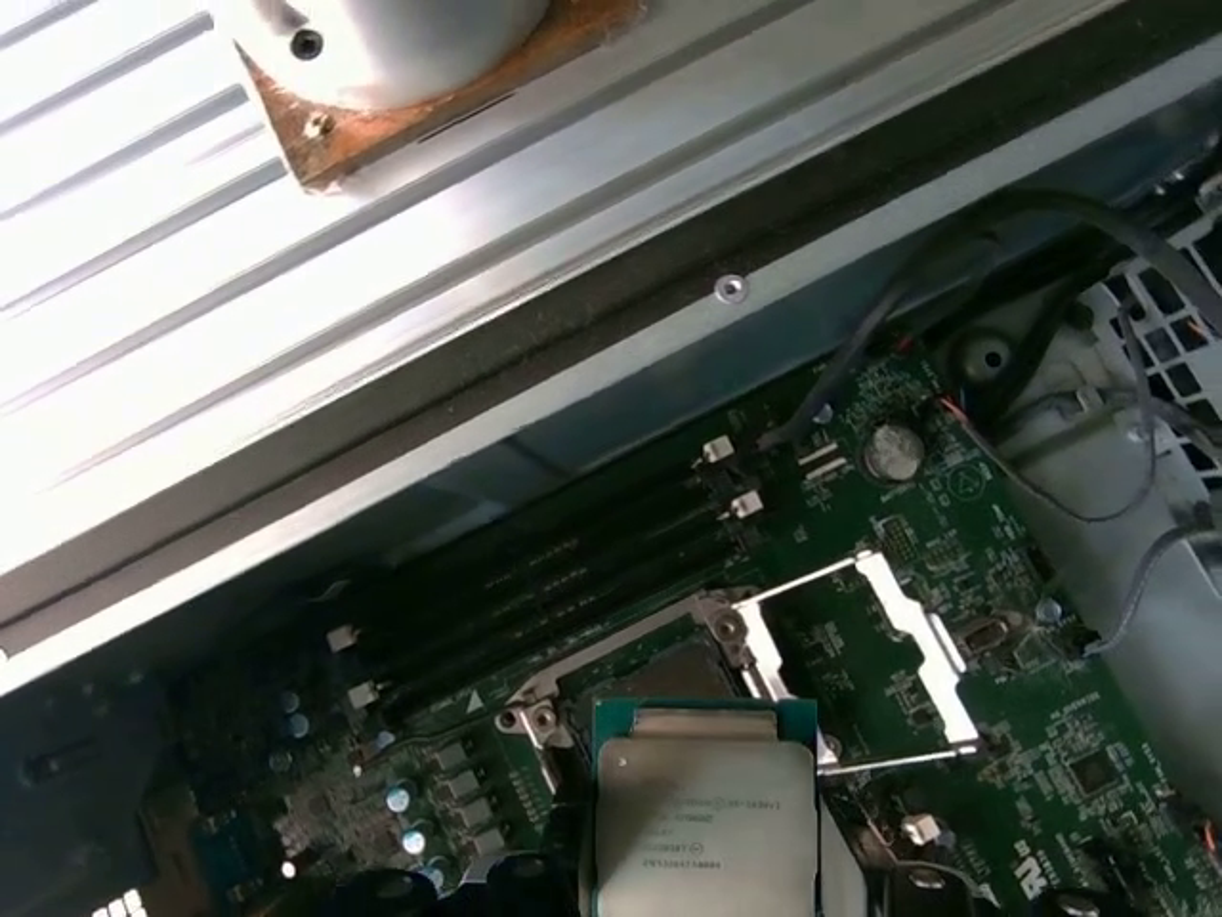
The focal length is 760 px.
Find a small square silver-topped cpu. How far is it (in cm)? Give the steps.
Position in the image: (707, 822)
Edge pixels: (596, 827), (818, 827)
Span in pixels = 818 − 596 = 222 px
Physical span ≈ 4.0 cm
Depth = focal length × physical span ÷ span in pixels = 760 × 4.0 ÷ 222 = 13.7 cm
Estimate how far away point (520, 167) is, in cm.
27.5
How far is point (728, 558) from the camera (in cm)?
25.7
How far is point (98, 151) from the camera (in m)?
0.281
